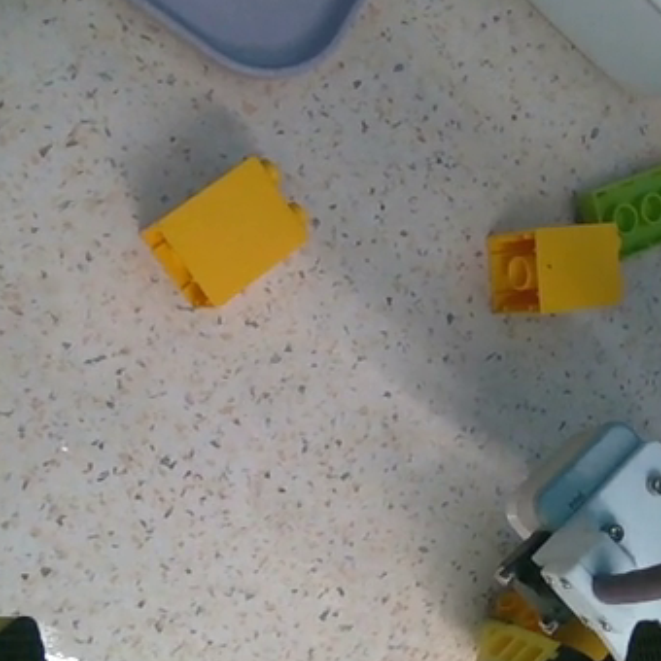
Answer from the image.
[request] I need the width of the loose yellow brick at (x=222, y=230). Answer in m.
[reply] 0.031 metres
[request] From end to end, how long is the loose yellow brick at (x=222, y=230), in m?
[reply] 0.045 metres
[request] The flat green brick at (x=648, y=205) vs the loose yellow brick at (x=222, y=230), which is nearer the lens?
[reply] the loose yellow brick
